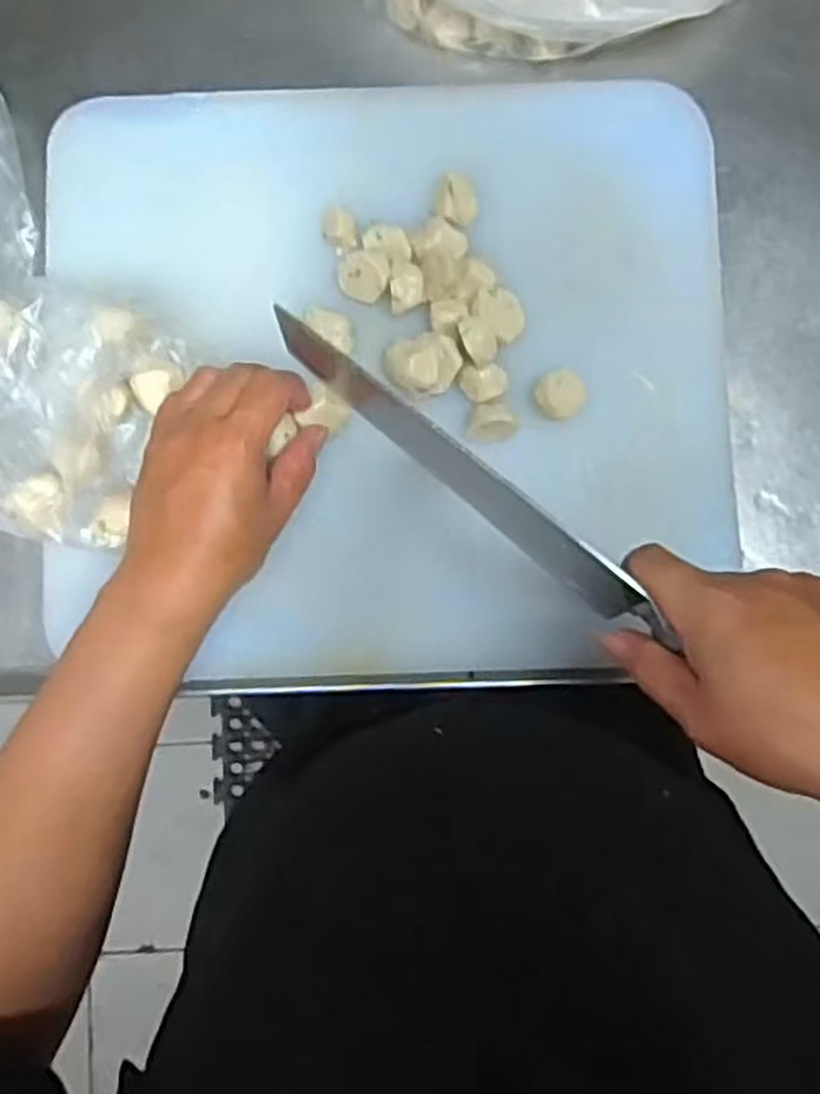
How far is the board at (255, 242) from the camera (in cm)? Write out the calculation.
Endpoints: (47, 273), (720, 273)
Physical size ≈ 38.7 cm
Size in pixels = 720 - 47 = 673 px
Focal length ≈ 860 px
Distance = focal length * physical size / size in pixels = 860 * 38.7 / 673 = 49.5 cm
